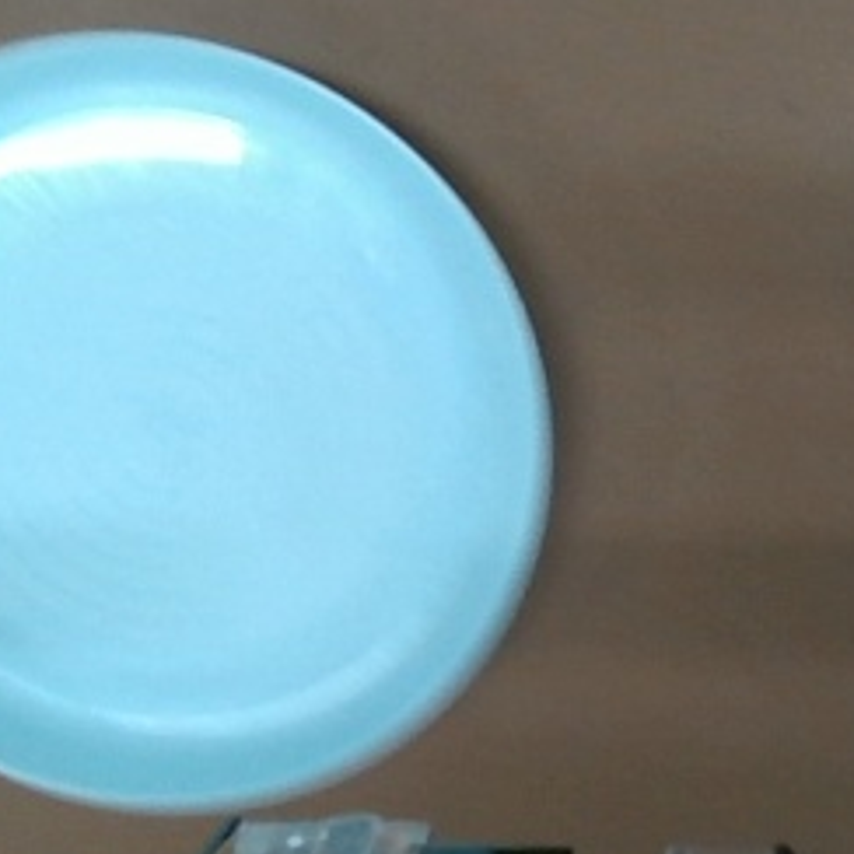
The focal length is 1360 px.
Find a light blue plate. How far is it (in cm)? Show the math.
Location: (152, 421)
Endpoints: (143, 36), (143, 806)
Span in pixels = 806 − 36 = 770 px
Physical span ≈ 18.7 cm
Depth = focal length × physical span ÷ span in pixels = 1360 × 18.7 ÷ 770 = 33.0 cm
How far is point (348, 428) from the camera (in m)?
0.333
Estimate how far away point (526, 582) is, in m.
0.350
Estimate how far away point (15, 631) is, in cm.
34.1
